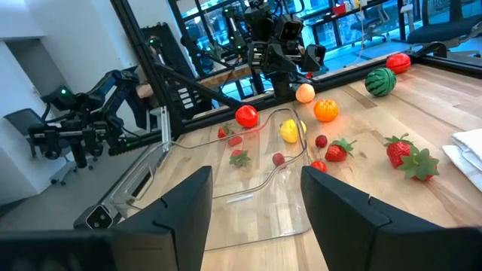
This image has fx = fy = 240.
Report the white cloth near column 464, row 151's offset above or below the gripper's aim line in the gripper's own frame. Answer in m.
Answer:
down: 0.067
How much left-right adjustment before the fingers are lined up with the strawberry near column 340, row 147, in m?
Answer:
right: 0.151
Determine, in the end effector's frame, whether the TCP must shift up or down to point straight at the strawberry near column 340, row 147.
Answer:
down
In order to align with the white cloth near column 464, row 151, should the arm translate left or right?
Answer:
right
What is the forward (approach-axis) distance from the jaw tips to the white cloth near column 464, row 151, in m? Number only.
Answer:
0.172
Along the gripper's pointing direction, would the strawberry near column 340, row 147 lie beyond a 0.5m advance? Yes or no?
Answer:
No.
